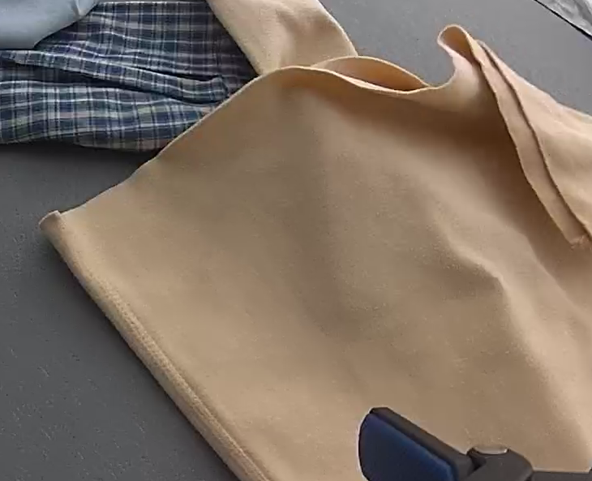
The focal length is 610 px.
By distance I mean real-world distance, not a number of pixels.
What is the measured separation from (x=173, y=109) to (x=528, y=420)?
0.642 ft

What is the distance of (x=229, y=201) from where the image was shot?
24.0 centimetres

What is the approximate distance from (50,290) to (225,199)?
0.254ft

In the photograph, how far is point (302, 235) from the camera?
23.6 centimetres

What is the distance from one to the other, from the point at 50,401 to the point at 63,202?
8.4 cm

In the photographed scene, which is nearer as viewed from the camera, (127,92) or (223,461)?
(223,461)

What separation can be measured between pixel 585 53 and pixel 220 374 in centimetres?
39.0

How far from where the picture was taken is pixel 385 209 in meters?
0.24

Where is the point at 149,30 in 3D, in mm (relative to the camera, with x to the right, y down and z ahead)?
(-70, -107, 288)

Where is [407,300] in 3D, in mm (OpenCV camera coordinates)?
(44, 23, 232)

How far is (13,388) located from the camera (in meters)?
0.19

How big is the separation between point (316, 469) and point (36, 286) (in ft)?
0.41

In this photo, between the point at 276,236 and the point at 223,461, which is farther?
the point at 276,236

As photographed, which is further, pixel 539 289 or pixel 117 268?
pixel 539 289

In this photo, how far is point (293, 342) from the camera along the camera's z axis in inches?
8.91

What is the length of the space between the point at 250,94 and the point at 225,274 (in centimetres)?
7.2

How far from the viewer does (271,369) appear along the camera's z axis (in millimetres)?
220

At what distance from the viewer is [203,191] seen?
0.24 meters

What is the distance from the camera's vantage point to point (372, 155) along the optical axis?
24.0 centimetres

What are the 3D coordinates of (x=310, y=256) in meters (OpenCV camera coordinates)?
(0.006, 0.006, 0.235)

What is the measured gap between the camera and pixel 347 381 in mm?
228
